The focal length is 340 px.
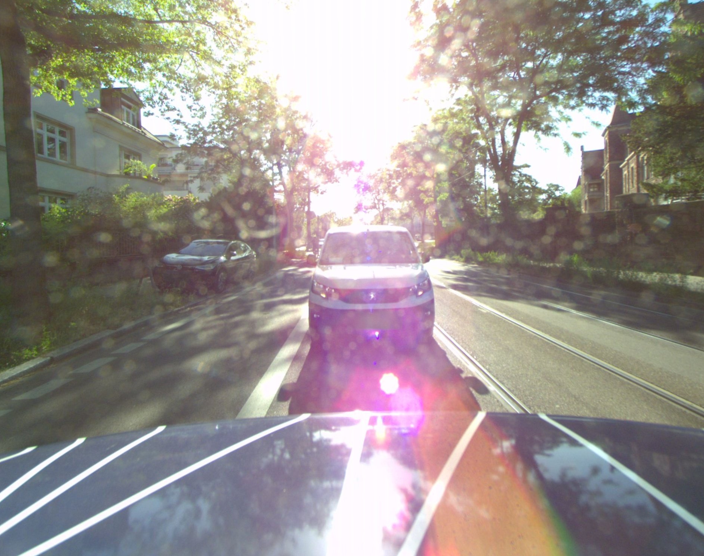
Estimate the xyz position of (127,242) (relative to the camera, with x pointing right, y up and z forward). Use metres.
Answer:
(-8.64, 1.43, 13.54)

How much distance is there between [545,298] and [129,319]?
387 inches

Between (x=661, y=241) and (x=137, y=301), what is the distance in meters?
15.7

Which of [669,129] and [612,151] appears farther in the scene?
[612,151]

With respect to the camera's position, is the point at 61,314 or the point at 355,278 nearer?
the point at 355,278

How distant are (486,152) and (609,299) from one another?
8619 millimetres

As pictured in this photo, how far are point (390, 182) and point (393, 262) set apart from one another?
146 ft

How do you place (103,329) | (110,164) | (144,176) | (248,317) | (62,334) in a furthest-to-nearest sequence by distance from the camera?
1. (144,176)
2. (110,164)
3. (248,317)
4. (103,329)
5. (62,334)

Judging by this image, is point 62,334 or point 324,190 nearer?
point 62,334

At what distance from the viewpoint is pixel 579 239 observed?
14.9m

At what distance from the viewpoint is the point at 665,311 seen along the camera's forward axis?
7.09 meters

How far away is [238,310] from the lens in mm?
8780

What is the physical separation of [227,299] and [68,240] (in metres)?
4.96

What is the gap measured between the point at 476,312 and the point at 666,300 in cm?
439

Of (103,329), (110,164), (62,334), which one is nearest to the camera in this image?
(62,334)

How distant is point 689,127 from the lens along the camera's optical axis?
11.9m

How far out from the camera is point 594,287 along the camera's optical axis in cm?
941

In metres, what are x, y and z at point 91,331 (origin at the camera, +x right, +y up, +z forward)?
(-4.49, -0.88, 6.28)

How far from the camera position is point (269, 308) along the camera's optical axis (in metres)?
8.73

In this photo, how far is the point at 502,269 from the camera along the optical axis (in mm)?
15190

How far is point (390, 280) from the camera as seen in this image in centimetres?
472

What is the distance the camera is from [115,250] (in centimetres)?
1241

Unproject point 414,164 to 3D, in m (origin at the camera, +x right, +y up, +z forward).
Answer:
(5.59, 10.17, 29.41)
